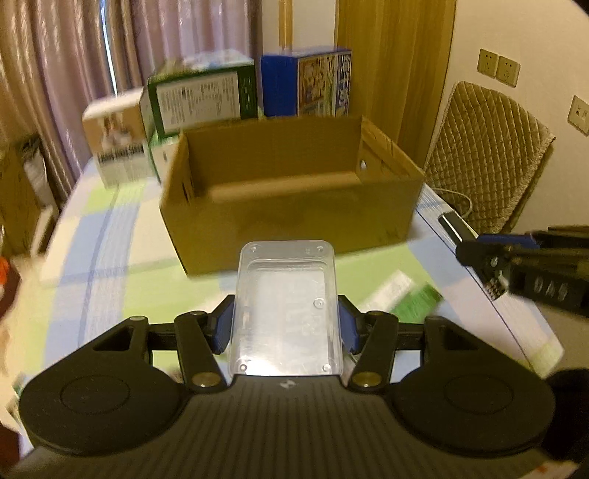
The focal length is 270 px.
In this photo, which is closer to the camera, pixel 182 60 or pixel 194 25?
pixel 182 60

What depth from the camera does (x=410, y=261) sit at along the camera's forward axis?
39.1cm

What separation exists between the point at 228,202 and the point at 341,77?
54.5 cm

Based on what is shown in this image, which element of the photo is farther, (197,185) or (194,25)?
(194,25)

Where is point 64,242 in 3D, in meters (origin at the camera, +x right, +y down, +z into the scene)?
(-0.437, 0.014, 0.400)

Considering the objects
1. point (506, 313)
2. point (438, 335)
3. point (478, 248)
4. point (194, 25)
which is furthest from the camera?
point (194, 25)

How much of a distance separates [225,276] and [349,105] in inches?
26.89

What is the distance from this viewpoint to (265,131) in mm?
451

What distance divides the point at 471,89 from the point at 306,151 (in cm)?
70.5

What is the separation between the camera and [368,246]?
39.9 centimetres

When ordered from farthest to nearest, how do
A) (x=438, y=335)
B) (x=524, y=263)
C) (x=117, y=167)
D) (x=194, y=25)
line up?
(x=194, y=25), (x=117, y=167), (x=524, y=263), (x=438, y=335)

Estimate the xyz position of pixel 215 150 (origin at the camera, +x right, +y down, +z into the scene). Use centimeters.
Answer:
(-13.0, -14.9, 45.5)

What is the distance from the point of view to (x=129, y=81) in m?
1.067

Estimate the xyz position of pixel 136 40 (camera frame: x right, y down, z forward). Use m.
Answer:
(-0.763, -0.966, 0.950)

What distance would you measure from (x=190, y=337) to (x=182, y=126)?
478mm

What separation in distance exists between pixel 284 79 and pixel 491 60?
0.751 metres

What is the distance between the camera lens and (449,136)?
83.6cm

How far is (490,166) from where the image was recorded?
70.0 centimetres

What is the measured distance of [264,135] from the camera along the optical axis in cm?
45.6

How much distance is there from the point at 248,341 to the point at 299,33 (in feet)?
3.409

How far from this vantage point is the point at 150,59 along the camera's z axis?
104.8 centimetres

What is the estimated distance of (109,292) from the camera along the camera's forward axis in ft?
1.109

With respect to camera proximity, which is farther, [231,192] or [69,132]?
[69,132]
